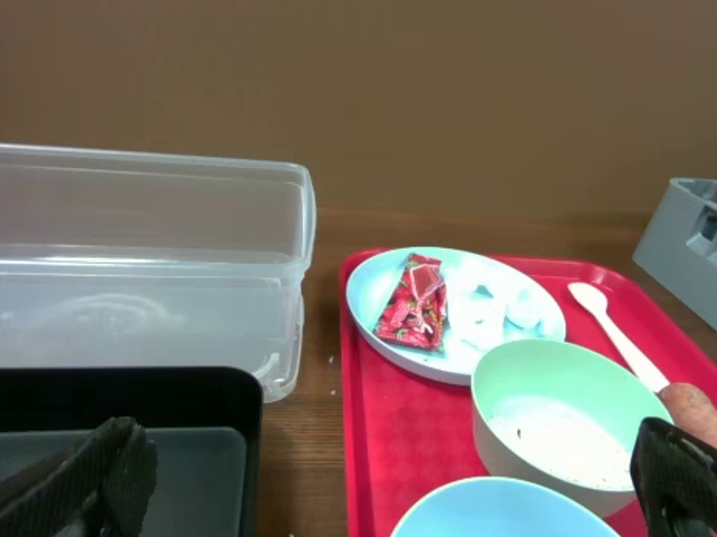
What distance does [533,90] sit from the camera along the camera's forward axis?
561mm

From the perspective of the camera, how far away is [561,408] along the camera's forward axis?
0.325 metres

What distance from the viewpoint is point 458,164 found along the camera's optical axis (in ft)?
1.978

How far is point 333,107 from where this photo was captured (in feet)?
1.849

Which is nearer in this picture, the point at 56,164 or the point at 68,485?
the point at 68,485

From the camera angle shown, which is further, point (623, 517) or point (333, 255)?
point (333, 255)

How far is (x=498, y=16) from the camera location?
52.0cm

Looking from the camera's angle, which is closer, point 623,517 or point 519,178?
point 623,517

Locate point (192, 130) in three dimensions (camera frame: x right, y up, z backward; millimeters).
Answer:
(-184, 154, -571)

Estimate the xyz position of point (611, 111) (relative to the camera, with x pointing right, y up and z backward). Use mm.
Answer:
(302, 188, -576)

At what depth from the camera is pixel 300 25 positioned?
520 millimetres

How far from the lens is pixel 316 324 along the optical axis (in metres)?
0.410

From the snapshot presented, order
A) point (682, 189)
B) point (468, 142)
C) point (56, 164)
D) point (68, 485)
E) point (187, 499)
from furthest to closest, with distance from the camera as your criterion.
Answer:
point (468, 142)
point (682, 189)
point (56, 164)
point (187, 499)
point (68, 485)

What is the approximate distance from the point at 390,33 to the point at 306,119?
0.425ft

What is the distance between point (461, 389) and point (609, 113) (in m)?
0.418

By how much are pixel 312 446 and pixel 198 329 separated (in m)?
0.107

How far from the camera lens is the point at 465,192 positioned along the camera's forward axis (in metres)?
0.622

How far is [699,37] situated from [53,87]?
2.323 ft

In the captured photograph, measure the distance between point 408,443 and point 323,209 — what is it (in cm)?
35.5

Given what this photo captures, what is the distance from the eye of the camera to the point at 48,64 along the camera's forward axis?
53.0cm

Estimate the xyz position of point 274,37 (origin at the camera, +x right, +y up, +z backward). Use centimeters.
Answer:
(-8.7, 24.0, -52.5)

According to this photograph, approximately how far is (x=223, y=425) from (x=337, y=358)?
9.9 centimetres

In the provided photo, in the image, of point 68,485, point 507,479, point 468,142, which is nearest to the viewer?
point 68,485
